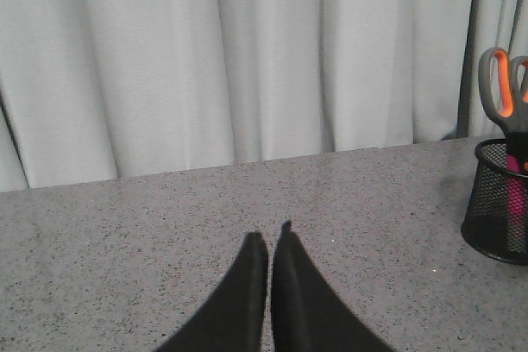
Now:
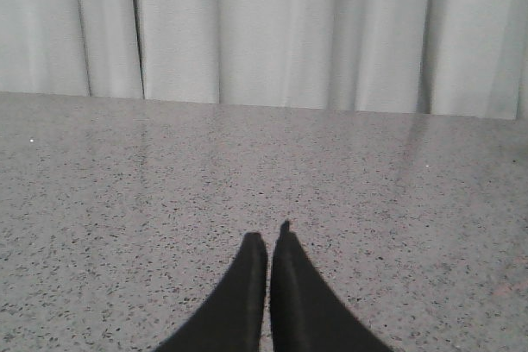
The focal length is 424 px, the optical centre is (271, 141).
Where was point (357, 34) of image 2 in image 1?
[253, 85]
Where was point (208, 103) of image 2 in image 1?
[104, 181]
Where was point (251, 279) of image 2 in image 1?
on the gripper
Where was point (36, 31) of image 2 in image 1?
out of view
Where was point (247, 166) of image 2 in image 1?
[149, 285]
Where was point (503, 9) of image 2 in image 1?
[388, 49]
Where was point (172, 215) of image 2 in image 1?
out of view
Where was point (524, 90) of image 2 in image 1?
[418, 110]
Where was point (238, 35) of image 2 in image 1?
[126, 104]
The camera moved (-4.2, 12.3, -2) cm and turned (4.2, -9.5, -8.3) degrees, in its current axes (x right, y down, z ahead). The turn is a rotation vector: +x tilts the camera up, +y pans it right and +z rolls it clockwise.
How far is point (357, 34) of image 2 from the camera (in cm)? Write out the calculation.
In image 1: (253, 85)
Lens distortion: small
Without the rotation = (253, 85) rotated by (-4.2, 9.5, 8.3) degrees = (329, 119)
Parallax in y = 119 - 34 = 85 px
Pixels from centre = 119 - 141 = -22 px
Depth = (focal length × move down - pixels from centre × move ahead) / parallax = (424 × 12.3 - (-22) × (-2)) / 85 = (5215.2 - 44) / 85 = 5171.2 / 85 = 60.8 cm
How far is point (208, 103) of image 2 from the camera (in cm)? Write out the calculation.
In image 1: (104, 181)
Lens distortion: small
Without the rotation = (104, 181) rotated by (-4.2, 9.5, 8.3) degrees = (174, 191)
Parallax in y = 191 - 103 = 88 px
Pixels from centre = 191 - 141 = 50 px
Depth = (focal length × move down - pixels from centre × move ahead) / parallax = (424 × 12.3 - 50 × (-2)) / 88 = (5215.2 - (-100)) / 88 = 5315.2 / 88 = 60.4 cm
